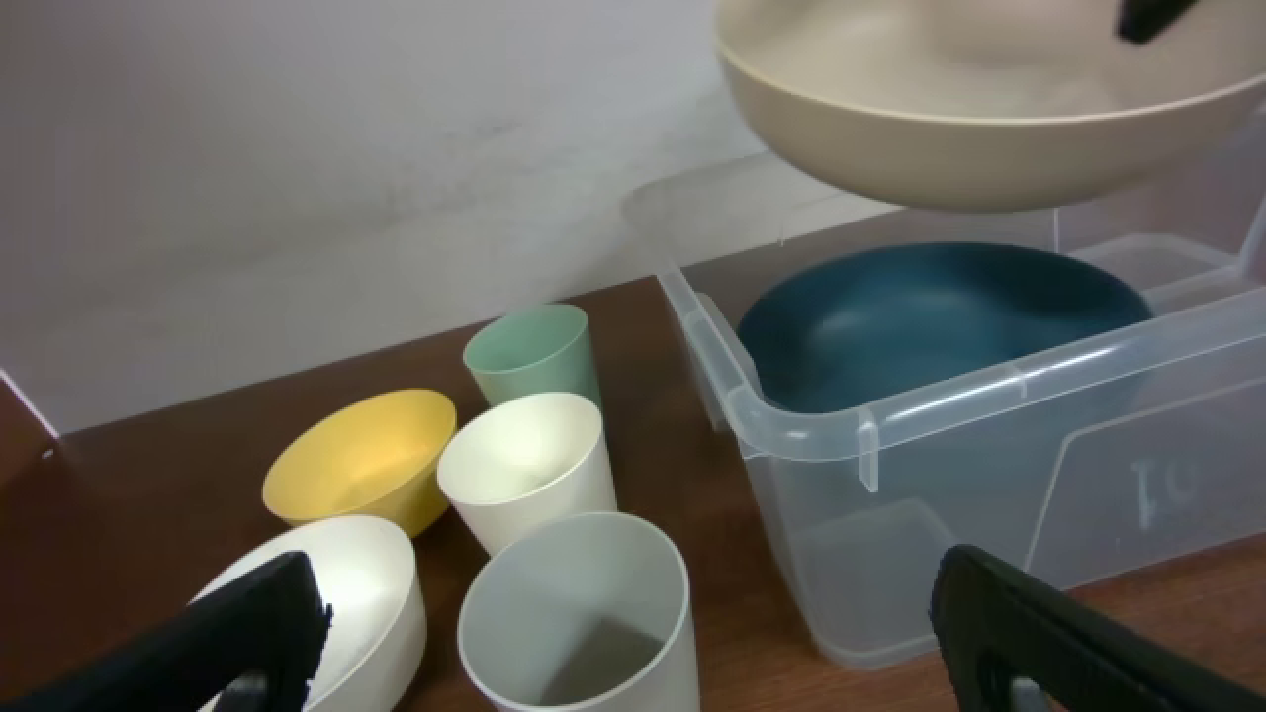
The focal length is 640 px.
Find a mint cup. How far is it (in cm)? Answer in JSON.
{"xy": [503, 349], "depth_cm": 39.6}
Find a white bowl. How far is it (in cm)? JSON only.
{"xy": [359, 546], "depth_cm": 32.6}
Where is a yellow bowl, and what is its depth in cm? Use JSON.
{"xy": [353, 467], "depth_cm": 42.9}
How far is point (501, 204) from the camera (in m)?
0.578
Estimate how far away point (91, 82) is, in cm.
50.7
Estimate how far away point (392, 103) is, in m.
0.531
